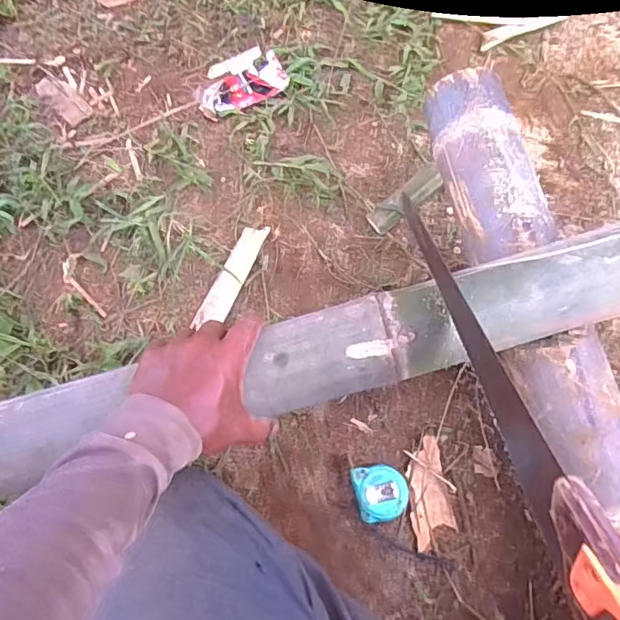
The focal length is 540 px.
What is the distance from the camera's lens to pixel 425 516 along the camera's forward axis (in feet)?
1.983

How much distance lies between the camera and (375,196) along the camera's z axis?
769 mm

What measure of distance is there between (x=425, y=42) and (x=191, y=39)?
395 mm

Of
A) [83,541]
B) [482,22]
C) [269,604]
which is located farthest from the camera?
[482,22]

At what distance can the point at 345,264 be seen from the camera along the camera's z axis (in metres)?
0.733

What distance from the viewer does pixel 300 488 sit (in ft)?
2.063

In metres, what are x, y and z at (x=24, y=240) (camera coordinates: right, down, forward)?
(-0.408, -0.099, 0.771)

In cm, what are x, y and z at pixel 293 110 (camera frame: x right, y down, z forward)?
(-2.6, -30.7, 83.4)

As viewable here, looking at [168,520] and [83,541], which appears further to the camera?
[168,520]

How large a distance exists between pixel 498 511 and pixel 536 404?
0.156 metres

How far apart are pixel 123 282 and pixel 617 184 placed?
71.4cm

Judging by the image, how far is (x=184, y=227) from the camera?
751mm

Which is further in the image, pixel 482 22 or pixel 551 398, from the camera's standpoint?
pixel 482 22

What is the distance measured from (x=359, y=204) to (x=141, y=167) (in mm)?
324

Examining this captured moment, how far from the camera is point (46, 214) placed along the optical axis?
2.522 ft

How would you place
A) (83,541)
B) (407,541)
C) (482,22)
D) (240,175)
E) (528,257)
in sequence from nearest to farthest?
(83,541), (528,257), (407,541), (240,175), (482,22)

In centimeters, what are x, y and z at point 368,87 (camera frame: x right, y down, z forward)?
(9.4, -35.5, 86.0)

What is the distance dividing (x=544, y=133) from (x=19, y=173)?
0.784 metres

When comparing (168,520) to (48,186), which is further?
(48,186)

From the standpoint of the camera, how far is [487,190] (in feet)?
1.935

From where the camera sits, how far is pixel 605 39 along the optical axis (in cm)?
90.2

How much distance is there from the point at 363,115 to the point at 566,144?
30.8 centimetres

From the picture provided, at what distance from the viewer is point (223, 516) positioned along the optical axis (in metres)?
0.489
